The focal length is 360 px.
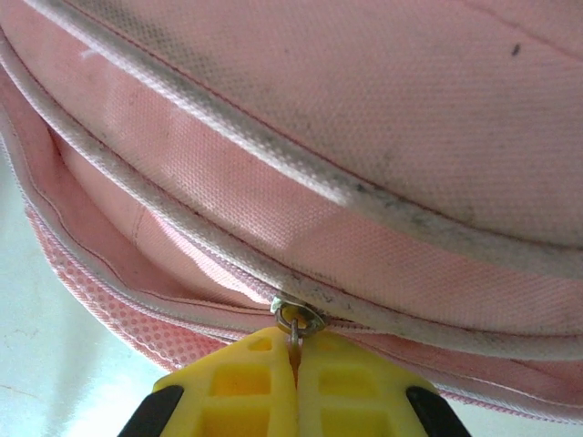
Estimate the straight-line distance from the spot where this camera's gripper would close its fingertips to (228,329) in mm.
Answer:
27

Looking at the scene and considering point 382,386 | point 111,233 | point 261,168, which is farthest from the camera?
point 111,233

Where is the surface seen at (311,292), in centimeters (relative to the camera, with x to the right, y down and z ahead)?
(0.6, 1.9, 9.1)

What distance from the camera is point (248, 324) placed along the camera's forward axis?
0.109 metres

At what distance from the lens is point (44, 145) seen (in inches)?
5.34

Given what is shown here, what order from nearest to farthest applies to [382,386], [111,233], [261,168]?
[382,386], [261,168], [111,233]

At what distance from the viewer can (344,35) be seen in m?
0.081

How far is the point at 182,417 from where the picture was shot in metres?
0.055

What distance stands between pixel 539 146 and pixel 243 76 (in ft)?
0.217

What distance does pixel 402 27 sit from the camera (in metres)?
0.080

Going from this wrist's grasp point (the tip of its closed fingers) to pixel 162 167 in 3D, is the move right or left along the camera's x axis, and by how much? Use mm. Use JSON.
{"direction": "left", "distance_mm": 36}

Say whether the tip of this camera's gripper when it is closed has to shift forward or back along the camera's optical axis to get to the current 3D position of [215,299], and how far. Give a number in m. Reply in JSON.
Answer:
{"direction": "forward", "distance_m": 0.025}

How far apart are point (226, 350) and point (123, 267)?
0.224 feet

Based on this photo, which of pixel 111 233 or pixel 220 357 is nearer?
pixel 220 357

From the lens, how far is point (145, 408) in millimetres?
58

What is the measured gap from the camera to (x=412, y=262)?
86 millimetres

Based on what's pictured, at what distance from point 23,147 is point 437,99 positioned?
143 millimetres

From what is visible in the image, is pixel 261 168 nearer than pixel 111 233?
Yes

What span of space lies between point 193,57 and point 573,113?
0.276 feet

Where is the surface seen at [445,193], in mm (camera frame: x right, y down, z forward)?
(33, -5, 76)

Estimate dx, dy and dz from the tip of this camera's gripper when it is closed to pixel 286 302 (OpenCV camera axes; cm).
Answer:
(-0.2, -1.1, 0.2)

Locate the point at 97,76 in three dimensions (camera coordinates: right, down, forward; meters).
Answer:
(-0.057, -0.043, 0.106)

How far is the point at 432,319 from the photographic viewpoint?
89 millimetres

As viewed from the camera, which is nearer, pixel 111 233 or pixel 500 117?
pixel 500 117

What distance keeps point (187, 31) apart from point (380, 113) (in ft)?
0.161

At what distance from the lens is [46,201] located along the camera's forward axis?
134 millimetres
